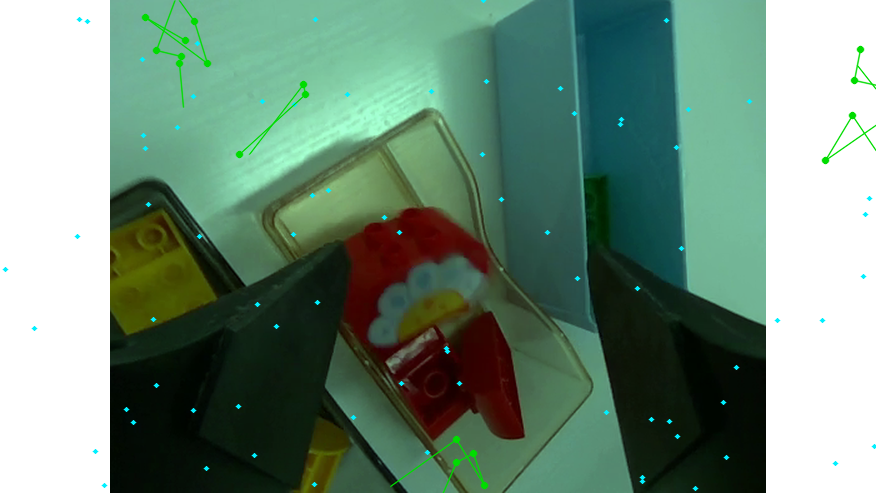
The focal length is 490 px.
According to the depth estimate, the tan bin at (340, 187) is 7.5 inches from the camera.
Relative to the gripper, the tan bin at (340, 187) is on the left.
